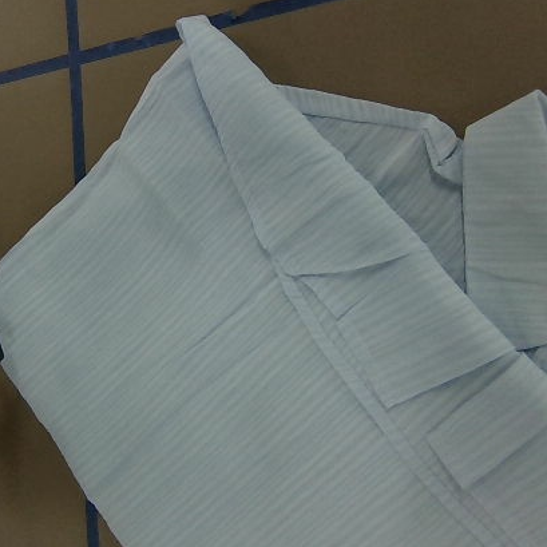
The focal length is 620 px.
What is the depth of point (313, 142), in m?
0.356
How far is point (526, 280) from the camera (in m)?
0.315
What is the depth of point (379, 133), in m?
0.351
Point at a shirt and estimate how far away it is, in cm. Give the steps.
Pixel: (257, 369)
Opposite edges: (69, 463), (482, 255)
Span in pixels = √((482 − 69)² + (463 − 255)²) = 462 px
Actual span ≈ 29.3 cm
Distance from the camera = focal length × actual span ÷ span in pixels = 620 × 29.3 ÷ 462 = 39.3 cm
